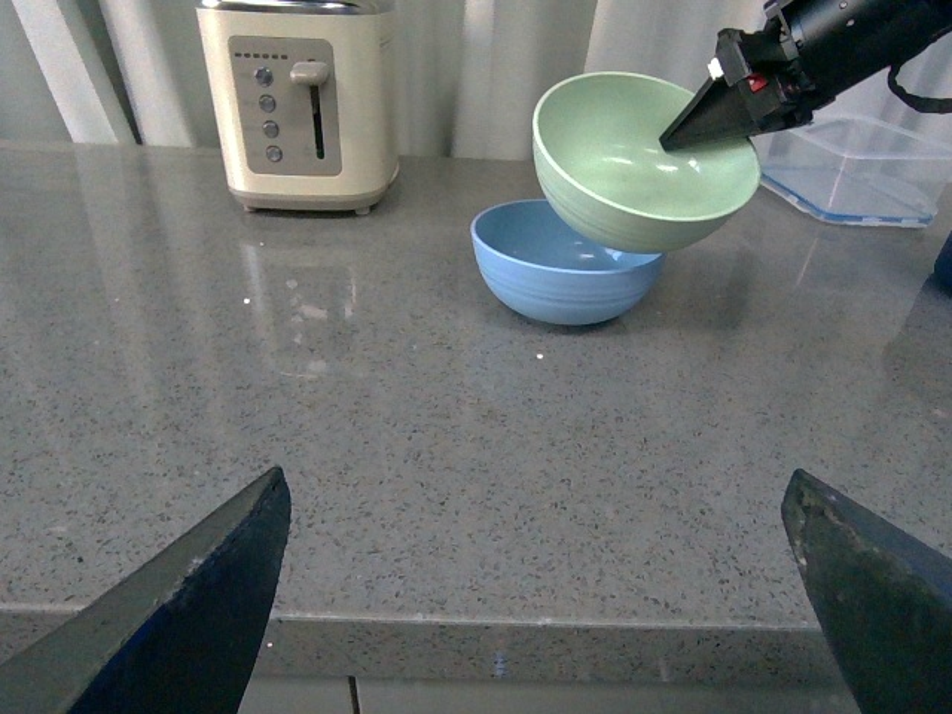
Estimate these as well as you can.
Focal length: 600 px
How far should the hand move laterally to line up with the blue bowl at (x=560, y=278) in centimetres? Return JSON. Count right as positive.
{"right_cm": 4.2}
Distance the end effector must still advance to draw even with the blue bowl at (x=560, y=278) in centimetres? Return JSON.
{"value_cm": 25.6}
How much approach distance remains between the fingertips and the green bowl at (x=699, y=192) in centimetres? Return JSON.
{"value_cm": 32.6}
